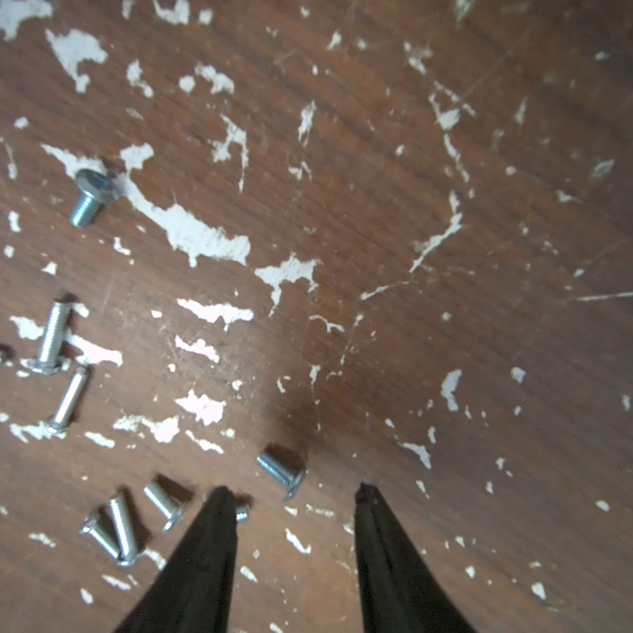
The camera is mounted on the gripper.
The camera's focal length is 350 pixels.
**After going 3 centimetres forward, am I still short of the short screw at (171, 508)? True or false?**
False.

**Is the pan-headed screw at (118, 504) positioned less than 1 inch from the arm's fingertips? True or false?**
False.

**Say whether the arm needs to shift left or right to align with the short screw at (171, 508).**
Left.

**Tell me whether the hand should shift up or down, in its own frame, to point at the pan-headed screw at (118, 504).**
Down.

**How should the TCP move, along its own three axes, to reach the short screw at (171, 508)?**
4.2 centimetres left, 2.3 centimetres down, 1.7 centimetres forward.

